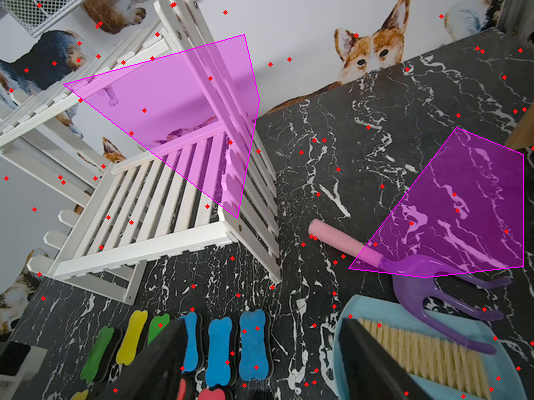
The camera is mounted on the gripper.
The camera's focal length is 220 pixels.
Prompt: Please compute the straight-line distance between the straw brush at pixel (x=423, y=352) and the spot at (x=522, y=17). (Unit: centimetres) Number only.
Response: 60.3

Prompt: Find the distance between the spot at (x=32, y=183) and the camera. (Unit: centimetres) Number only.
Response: 68.4

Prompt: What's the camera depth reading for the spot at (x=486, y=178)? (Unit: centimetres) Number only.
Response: 29.8

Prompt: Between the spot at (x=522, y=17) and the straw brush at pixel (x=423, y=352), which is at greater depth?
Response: spot at (x=522, y=17)

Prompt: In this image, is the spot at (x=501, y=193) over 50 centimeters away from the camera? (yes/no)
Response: no

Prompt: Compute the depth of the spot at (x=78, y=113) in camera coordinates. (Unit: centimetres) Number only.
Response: 64.2

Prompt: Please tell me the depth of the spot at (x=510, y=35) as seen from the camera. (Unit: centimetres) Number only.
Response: 41.4

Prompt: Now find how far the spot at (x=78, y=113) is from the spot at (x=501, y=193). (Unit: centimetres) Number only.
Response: 93.6

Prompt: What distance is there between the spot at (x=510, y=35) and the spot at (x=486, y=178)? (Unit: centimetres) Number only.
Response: 31.3

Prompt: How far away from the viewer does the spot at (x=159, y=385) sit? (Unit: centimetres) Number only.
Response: 7.1

